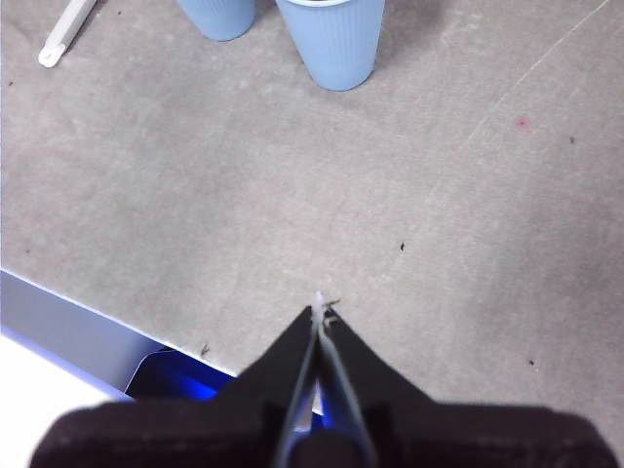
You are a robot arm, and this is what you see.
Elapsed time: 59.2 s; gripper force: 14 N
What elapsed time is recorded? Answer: 59.2 s
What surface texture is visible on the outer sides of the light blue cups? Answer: Fine vertical ridges
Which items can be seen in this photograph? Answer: Two light blue cups, a white object resembling a handle, part of a blue and white object, and the dark gripper are visible on a grey surface.
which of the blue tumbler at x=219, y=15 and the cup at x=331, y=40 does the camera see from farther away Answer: The blue tumbler is the farther one.
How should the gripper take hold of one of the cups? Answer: It should grasp the cup gently by its sides or rim, keeping it upright and avoiding excessive squeezing.
